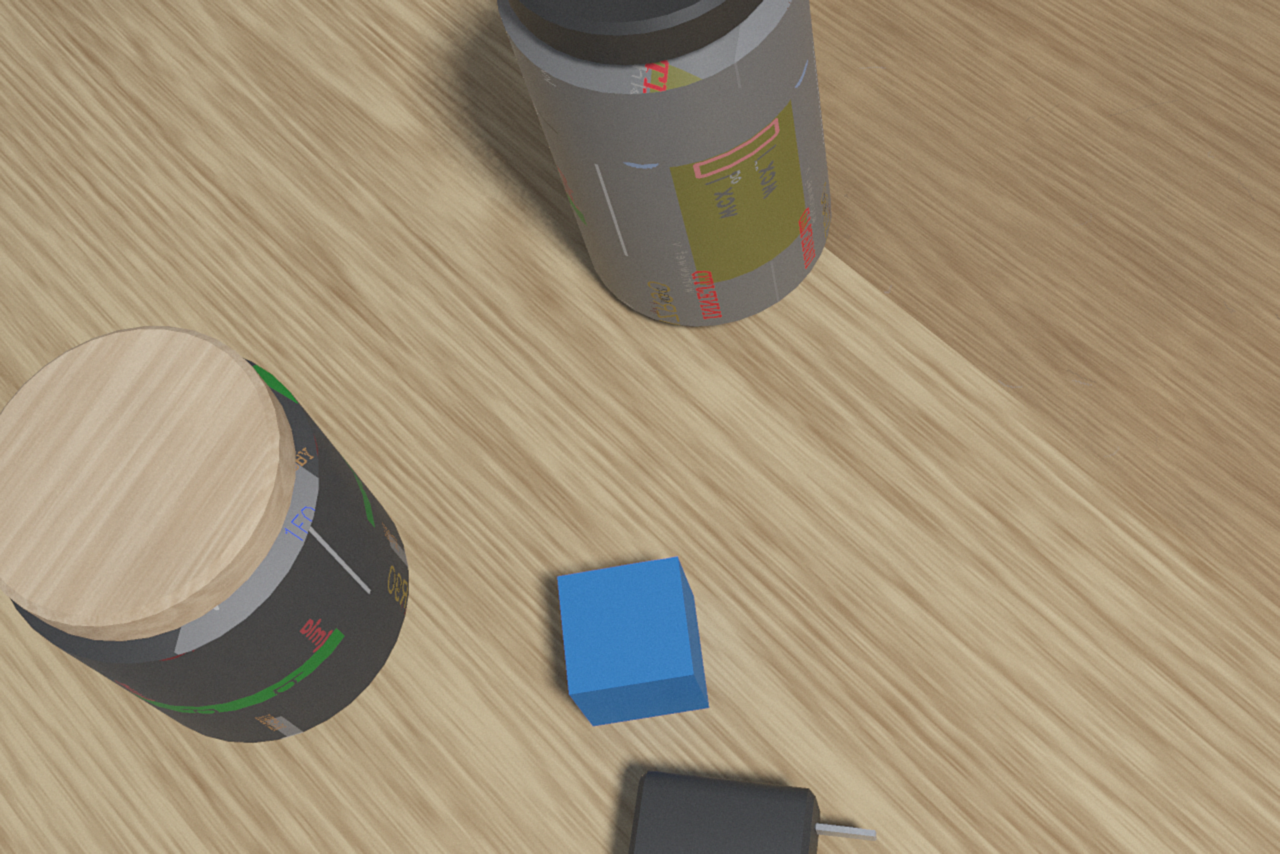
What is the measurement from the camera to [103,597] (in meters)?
0.378

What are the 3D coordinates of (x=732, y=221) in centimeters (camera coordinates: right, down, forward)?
(2.5, -5.5, 44.4)

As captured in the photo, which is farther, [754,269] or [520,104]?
[520,104]

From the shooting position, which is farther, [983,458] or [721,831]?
[983,458]

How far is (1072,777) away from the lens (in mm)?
427

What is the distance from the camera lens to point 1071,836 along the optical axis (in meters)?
0.421

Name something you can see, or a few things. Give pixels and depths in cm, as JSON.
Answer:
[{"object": "cube", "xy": [632, 642], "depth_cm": 42.7}]

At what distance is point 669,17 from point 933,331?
154 mm

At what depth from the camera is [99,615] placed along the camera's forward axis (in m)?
0.376

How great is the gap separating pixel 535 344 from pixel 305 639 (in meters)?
0.128

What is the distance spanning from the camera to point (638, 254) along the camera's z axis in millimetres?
461

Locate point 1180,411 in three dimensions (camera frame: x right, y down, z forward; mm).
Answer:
(151, -4, 464)

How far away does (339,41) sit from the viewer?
1.864 ft

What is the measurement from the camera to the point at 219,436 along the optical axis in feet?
1.281

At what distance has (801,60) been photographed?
41.5 centimetres

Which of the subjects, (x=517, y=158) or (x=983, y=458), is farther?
(x=517, y=158)

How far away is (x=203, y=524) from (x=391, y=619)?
0.294 feet

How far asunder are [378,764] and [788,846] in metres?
0.122
